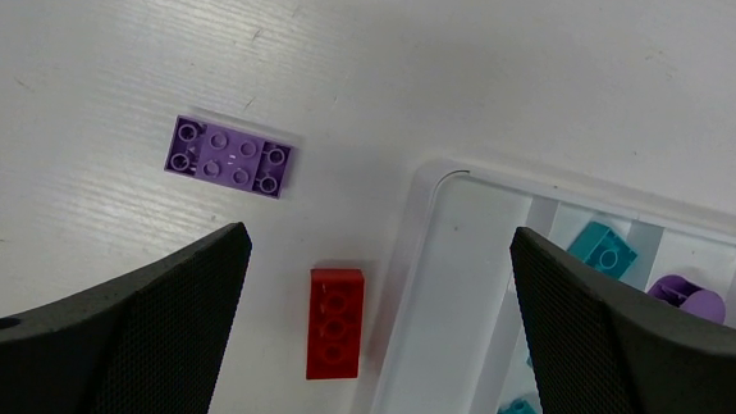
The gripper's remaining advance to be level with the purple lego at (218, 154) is 100 mm.
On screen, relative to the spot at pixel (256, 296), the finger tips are higher.
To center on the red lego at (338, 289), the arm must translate left.
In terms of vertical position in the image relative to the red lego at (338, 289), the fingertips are further up.
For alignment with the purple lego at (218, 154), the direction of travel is left.
